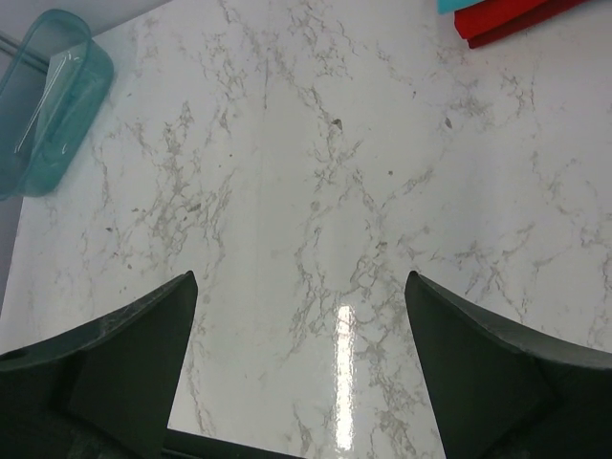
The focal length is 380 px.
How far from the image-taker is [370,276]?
0.408 m

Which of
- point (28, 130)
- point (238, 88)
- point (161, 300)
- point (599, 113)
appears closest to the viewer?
point (161, 300)

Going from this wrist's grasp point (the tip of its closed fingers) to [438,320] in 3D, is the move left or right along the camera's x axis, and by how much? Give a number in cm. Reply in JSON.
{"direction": "right", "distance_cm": 4.3}

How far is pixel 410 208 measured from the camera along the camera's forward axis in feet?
1.322

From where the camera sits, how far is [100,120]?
2.281 ft

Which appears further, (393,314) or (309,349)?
(309,349)

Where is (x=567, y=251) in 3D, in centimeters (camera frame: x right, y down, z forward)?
(23.6, 1.9, 33.2)

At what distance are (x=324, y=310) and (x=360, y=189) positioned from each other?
14.4 centimetres

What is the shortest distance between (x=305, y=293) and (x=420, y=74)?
28.6cm

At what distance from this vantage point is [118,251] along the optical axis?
1.967 ft

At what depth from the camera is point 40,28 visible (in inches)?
29.36

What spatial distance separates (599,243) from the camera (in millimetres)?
323

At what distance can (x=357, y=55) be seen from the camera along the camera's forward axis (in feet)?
1.552

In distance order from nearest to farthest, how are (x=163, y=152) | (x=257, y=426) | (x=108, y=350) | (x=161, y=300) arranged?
1. (x=108, y=350)
2. (x=161, y=300)
3. (x=257, y=426)
4. (x=163, y=152)

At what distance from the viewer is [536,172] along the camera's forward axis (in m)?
0.355

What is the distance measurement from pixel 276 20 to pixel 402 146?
0.955 ft

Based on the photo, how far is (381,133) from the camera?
43.6 centimetres

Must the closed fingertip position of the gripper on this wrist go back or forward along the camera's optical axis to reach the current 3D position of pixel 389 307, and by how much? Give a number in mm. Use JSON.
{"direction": "forward", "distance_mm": 243}

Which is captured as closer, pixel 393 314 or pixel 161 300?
pixel 161 300

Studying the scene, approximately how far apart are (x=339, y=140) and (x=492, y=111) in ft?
0.556

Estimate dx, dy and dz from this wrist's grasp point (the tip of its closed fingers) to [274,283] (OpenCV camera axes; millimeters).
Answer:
(-34, 44, 310)

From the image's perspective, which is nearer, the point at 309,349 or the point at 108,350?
the point at 108,350

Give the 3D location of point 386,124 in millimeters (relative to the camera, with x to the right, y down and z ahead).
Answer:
(96, -123, 435)

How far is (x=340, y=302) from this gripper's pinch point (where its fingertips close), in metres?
0.278

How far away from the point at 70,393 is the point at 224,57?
0.598 m

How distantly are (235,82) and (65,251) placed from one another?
0.429 metres

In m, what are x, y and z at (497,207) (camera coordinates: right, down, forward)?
(0.190, -0.023, 0.365)
